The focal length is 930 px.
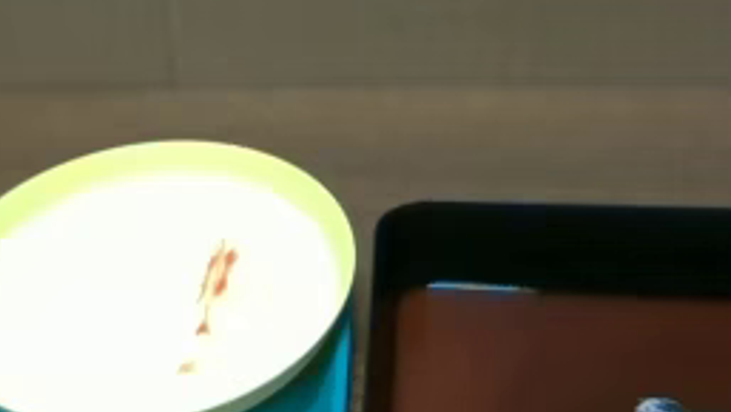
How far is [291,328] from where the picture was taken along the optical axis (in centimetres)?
38.5

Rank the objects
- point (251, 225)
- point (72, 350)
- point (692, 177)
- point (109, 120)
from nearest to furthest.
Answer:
point (72, 350)
point (251, 225)
point (692, 177)
point (109, 120)

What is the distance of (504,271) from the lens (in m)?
0.42

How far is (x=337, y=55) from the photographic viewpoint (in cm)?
62.5

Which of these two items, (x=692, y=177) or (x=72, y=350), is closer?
(x=72, y=350)

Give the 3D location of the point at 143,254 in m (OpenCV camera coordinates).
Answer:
(-0.105, 0.023, 0.431)

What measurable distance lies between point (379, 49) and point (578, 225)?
25.2 cm

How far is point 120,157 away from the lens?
0.46 metres

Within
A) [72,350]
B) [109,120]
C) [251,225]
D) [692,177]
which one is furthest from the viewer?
[109,120]

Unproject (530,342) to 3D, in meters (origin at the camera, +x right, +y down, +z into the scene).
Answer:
(0.062, 0.053, 0.395)

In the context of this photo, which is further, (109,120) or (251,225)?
(109,120)

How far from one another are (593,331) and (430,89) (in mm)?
263

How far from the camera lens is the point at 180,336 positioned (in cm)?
38.6

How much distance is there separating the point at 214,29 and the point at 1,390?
33.3 centimetres

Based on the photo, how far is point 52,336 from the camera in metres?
0.39

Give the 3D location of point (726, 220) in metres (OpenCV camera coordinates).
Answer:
(0.141, 0.004, 0.408)

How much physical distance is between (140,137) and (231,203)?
0.15 m

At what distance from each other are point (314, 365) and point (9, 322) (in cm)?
13.4

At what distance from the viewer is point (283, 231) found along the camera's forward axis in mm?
436

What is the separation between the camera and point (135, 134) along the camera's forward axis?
579 millimetres

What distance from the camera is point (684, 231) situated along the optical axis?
0.41 meters

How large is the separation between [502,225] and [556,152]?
15.5 cm
